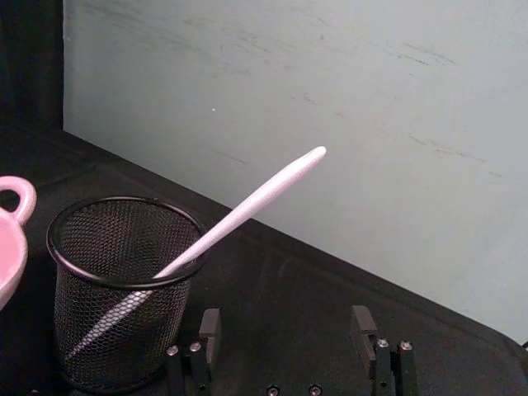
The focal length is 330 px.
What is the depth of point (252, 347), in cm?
27.1
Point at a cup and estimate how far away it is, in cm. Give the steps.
Location: (157, 331)
Edges: (55, 300), (189, 288)
Size in the image = sqrt((189 - 55)^2 + (300 - 288)^2) = 135 px
Physical size: about 7.5 cm
Depth = focal length * physical size / size in the image = 330 * 7.5 / 135 = 18.3 cm
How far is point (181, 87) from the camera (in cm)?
74.1
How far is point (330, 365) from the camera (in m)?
0.279
